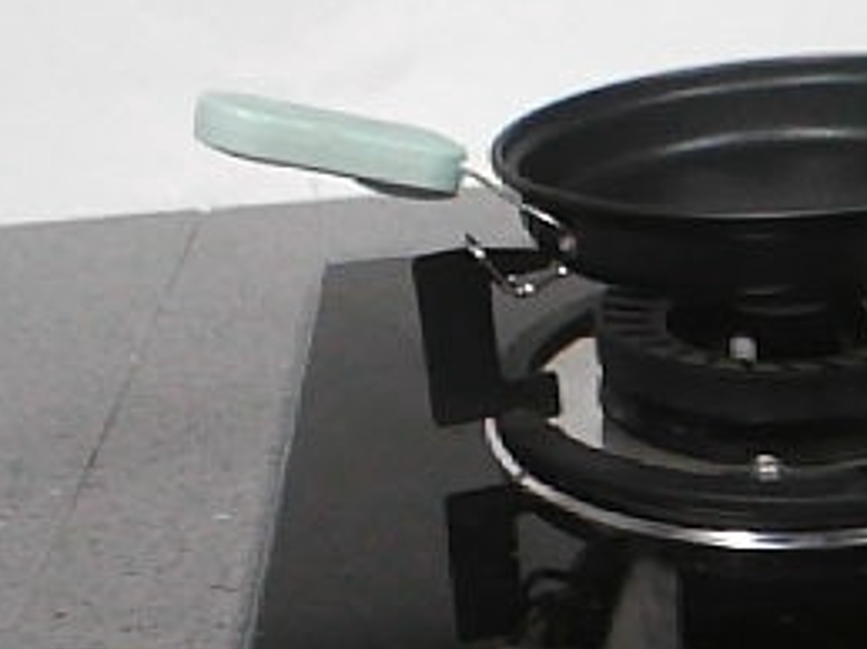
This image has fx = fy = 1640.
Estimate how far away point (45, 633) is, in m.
0.40
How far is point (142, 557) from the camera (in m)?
0.44
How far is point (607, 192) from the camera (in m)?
0.49
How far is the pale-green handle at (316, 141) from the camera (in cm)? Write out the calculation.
Actual span ≈ 6.2 cm
Endpoints: (194, 116), (460, 171)
Span in the image = √((460 − 194)² + (171 − 116)²) = 272 px
Depth = focal length × actual span / span in the image = 1640 × 6.2 / 272 = 37.4 cm
